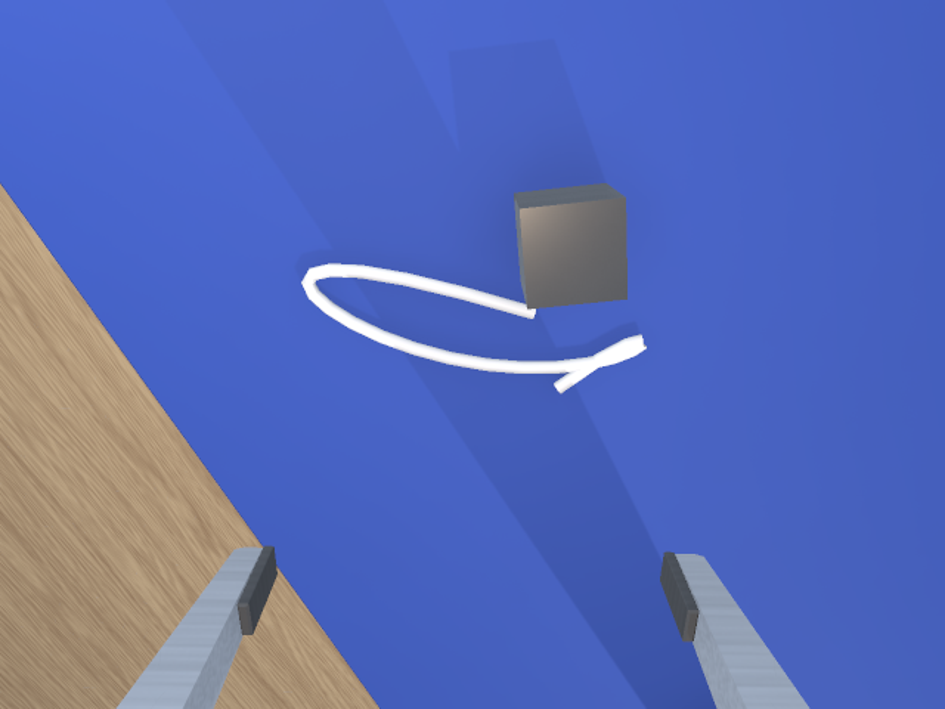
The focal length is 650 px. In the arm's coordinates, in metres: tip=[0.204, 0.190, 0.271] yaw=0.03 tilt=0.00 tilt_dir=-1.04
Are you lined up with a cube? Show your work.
Cube: pixel (572, 245)
Where the gripper would land: (472, 301)
Gap right in the image: about 0.042 m
Gap up in the image: about 0.040 m
Image right, in the arm's axes = (cos(yaw), sin(yaw)) = (cos(0.03), sin(0.03)) = (1.000, 0.030)
Image up, in the arm's axes = (-sin(yaw), cos(yaw)) = (-0.030, 1.000)
Move = gap right * image right + gap up * image up = 0.042 * (1.000, 0.030) + 0.040 * (-0.030, 1.000) = (0.041, 0.041) m
New position = tip + move = (0.204, 0.190) + (0.041, 0.041) = (0.245, 0.231) m
Length of the move = sqrt(0.041^2 + 0.041^2) = 0.058 m
Lined up (within 0.02 m)? 0.058 >= 0.02, so no
